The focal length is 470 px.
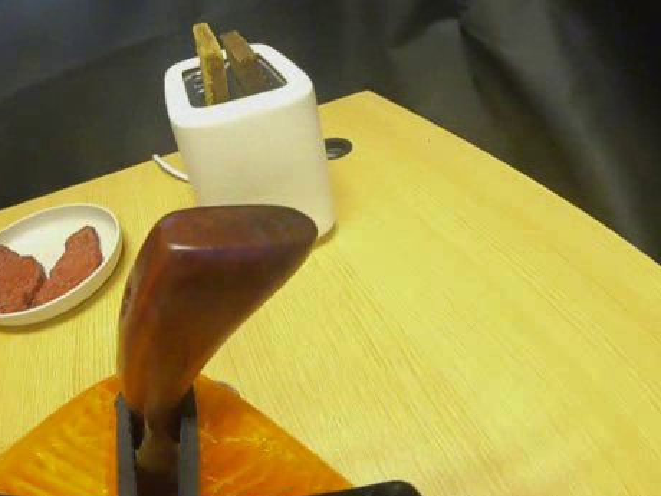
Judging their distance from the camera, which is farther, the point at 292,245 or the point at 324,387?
the point at 324,387

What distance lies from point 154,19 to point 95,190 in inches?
12.79

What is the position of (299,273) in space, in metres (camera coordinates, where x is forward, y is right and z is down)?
(0.413, -0.027, 0.026)

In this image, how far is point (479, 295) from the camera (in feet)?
1.20

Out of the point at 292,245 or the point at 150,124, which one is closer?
the point at 292,245

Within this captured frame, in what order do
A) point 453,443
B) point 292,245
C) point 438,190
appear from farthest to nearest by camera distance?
point 438,190, point 453,443, point 292,245

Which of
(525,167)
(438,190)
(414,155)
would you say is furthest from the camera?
(525,167)

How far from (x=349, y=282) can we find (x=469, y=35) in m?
0.69

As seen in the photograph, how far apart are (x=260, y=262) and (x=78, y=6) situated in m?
0.69

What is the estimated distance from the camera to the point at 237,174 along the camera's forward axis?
1.154 feet

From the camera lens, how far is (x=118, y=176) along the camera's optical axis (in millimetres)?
616

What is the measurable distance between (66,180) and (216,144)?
1.651 ft

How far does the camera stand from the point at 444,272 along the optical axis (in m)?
0.39

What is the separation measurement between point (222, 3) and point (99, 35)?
210 mm

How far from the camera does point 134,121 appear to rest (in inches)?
26.64

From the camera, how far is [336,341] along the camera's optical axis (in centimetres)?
34.9

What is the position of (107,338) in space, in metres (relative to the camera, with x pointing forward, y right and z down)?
(0.361, -0.188, 0.096)

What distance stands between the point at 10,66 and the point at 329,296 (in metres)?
0.61

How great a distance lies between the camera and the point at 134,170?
62.2 cm

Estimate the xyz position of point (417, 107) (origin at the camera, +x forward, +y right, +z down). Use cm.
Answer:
(89.7, 19.6, -31.0)

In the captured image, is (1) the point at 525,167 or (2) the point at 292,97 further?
(1) the point at 525,167

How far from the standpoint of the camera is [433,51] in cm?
82.8

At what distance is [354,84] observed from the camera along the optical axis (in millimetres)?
836
